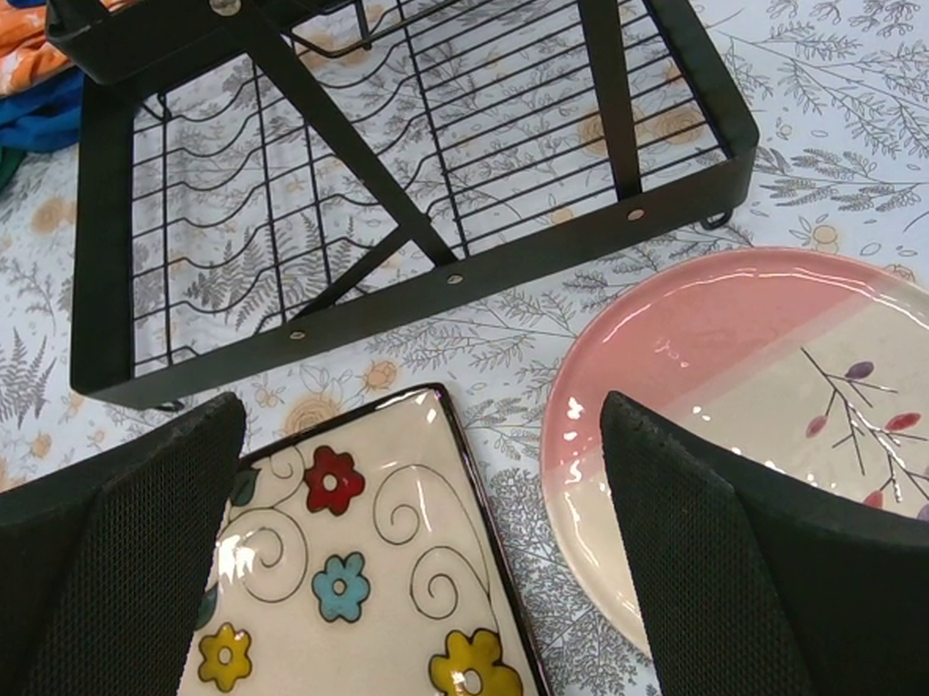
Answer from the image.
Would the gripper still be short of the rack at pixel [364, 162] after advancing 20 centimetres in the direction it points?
no

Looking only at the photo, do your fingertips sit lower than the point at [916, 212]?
Yes.

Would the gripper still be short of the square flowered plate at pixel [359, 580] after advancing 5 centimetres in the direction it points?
no

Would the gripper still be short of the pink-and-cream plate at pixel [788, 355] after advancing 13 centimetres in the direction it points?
no

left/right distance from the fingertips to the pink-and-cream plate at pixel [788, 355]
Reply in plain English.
Close to 17.6 centimetres to the right.

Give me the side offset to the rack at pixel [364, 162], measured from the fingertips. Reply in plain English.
Probably 2.3 centimetres to the left.

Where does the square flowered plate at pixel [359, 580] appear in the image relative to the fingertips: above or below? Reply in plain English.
In the image, the square flowered plate at pixel [359, 580] is below the fingertips.

